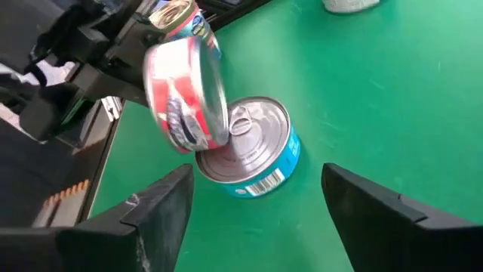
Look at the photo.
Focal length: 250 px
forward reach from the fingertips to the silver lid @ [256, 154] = 6.9 centimeters.
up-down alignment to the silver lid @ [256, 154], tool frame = Down 2.2 centimeters.
